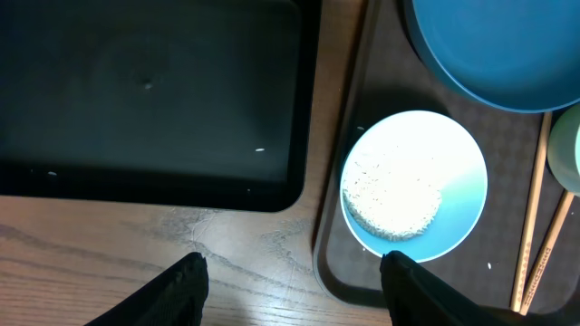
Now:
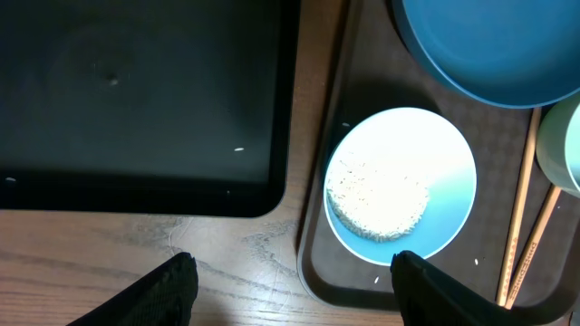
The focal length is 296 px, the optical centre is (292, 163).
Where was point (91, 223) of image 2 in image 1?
[120, 216]
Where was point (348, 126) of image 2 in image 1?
[362, 129]
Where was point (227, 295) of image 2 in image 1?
[245, 291]
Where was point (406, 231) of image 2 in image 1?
[419, 231]
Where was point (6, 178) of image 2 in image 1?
[48, 172]
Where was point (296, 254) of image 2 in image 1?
[312, 252]
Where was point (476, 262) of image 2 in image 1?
[489, 266]
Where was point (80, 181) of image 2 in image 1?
[112, 177]
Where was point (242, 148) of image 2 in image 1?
[262, 149]
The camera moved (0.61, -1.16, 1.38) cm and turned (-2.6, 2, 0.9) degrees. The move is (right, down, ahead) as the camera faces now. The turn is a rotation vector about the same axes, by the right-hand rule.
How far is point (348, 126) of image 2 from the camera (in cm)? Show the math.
Same point in image 1: (362, 129)
Lens distortion: small
Corrected for the turn = (362, 129) rotated by (2.6, -2, -0.9) degrees = (351, 115)
Disparity in y = 115 - 126 = -11 px
Pixels from centre = 115 - 163 = -48 px
Depth = (focal length · move down - pixels from centre · move ahead) / disparity = (296 · (-1.16) - (-48) · 1.38) / (-11) = (-343.36 - (-66.24)) / (-11) = -277.12 / (-11) = 25.2 cm
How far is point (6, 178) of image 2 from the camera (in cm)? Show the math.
Same point in image 1: (48, 172)
Lens distortion: small
Corrected for the turn = (48, 172) rotated by (2.6, -2, -0.9) degrees = (30, 163)
Disparity in x = 30 - 6 = 24 px
Pixels from centre = 30 - 292 = -262 px
Depth = (focal length · move right - pixels from centre · move ahead) / disparity = (296 · 0.61 - (-262) · 1.38) / 24 = (180.56 - (-361.56)) / 24 = 542.12 / 24 = 22.6 cm
